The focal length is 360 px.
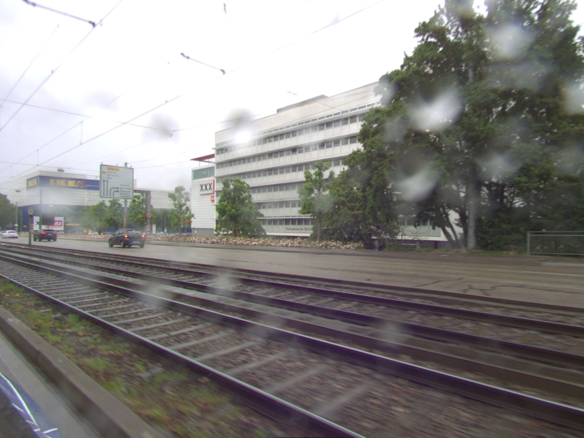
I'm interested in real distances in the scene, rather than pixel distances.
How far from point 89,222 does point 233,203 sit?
1868 inches

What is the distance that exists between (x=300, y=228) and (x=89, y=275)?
58272 millimetres

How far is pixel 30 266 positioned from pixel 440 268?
16.5 meters

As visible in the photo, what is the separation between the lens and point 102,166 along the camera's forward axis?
40.0m

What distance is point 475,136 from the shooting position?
1835 centimetres

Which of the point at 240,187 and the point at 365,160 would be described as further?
the point at 240,187

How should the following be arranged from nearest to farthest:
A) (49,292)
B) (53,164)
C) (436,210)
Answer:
1. (49,292)
2. (436,210)
3. (53,164)

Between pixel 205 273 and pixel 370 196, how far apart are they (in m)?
15.0

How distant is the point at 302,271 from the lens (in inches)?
495

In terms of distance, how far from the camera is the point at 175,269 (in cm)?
1347

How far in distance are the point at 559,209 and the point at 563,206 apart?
25 cm

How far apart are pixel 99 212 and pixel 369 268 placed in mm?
70800

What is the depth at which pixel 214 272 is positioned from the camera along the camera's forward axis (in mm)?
12900

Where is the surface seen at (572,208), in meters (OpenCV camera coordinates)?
(13.37, -0.51, 16.74)

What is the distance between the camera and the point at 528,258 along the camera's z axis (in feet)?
52.3

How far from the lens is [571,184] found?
16459mm

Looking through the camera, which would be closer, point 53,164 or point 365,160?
point 365,160

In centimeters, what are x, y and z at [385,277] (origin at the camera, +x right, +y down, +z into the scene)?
(273, 167, 1049)

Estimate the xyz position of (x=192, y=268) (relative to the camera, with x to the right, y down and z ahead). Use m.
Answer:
(-3.81, 1.84, 14.27)

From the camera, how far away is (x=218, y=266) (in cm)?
1342

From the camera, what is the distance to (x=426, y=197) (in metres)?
21.7

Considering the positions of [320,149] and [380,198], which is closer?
[380,198]

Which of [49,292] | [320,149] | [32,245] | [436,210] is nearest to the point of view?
[49,292]
